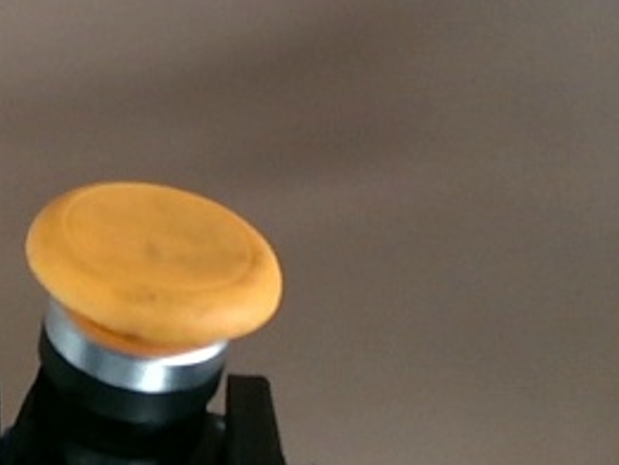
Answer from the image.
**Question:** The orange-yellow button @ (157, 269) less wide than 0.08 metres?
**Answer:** Yes

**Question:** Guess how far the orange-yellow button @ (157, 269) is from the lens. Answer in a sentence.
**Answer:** The distance from the camera to the orange-yellow button @ (157, 269) is 0.130 metres.

